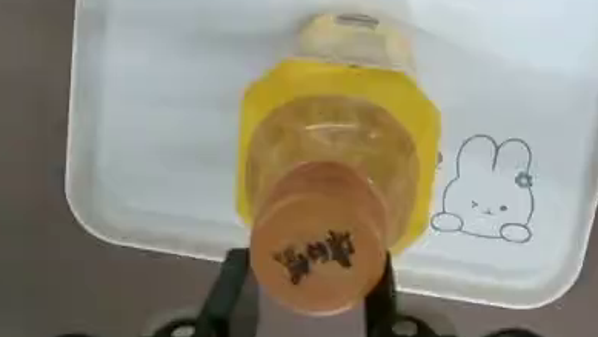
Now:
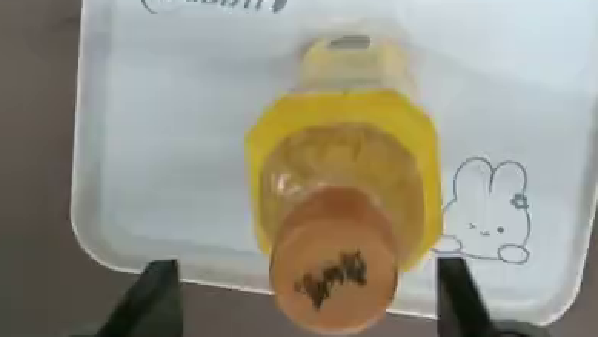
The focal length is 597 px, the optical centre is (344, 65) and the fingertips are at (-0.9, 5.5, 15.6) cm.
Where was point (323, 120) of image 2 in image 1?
[316, 93]
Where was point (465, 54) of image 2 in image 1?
[470, 32]
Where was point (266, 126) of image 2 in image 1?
[257, 97]
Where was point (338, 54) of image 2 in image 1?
[338, 31]
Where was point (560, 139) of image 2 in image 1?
[564, 121]
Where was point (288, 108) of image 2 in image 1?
[280, 79]
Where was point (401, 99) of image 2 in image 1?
[401, 76]
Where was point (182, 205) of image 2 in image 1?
[179, 180]
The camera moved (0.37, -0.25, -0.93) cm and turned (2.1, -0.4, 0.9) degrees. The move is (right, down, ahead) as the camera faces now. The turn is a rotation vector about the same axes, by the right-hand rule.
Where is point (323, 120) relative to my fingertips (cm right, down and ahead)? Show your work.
Match in image 1: (316, 93)
Lens distortion: small
Corrected for the turn = (316, 93) rotated by (-2.1, 0.4, -0.9) degrees = (321, 115)
Parallax in y = 115 - 120 = -5 px, too small to triangulate
Estimated depth ≈ 18.4 cm
Right of the camera = (x - centre x) × depth / focal length = (323 - 344) × 18.4 / 597 = -0.6 cm
Down from the camera = (y - centre y) × depth / focal length = (120 - 65) × 18.4 / 597 = 1.7 cm
Offset = (right, down, depth) - fingertips = (-0.6, 1.7, 18.4) - (-0.9, 5.5, 15.6) = (0.3, -3.8, 2.8) cm
Would the fingertips close on that exact spot? no
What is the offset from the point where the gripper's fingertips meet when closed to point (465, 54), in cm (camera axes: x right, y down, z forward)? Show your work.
Match in image 1: (470, 32)
Lens distortion: small
Corrected for the turn = (470, 32) rotated by (-2.1, 0.4, -0.9) degrees = (474, 52)
Parallax in x = 474 - 465 = 9 px, too small to triangulate
Estimated depth ≈ 33.9 cm
Right of the camera = (x - centre x) × depth / focal length = (465 - 344) × 33.9 / 597 = 6.9 cm
Down from the camera = (y - centre y) × depth / focal length = (54 - 65) × 33.9 / 597 = -0.6 cm
Offset = (right, down, depth) - fingertips = (6.9, -0.6, 33.9) - (-0.9, 5.5, 15.6) = (7.8, -6.1, 18.3) cm
Would the fingertips close on that exact spot? no
